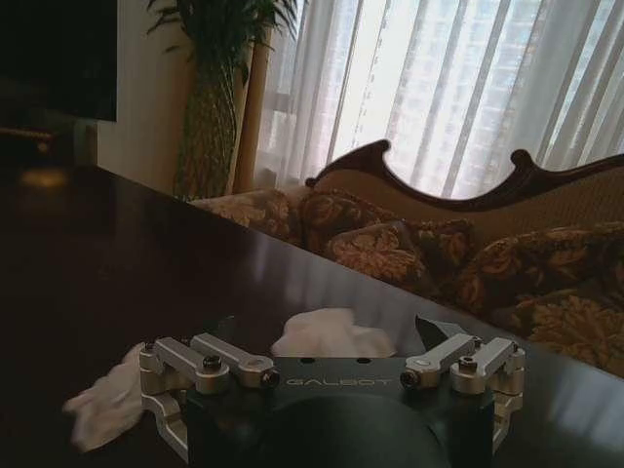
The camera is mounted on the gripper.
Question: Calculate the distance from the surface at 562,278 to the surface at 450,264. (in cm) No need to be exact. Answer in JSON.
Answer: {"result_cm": 35}

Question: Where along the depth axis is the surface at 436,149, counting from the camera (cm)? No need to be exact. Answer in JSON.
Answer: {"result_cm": 215}

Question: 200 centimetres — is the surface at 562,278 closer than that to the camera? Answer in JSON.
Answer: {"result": true}

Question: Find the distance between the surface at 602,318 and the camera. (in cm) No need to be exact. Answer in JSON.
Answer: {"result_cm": 104}

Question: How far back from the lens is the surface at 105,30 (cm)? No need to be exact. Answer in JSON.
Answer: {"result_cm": 198}

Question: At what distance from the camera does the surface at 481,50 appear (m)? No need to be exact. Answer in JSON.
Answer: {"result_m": 1.94}

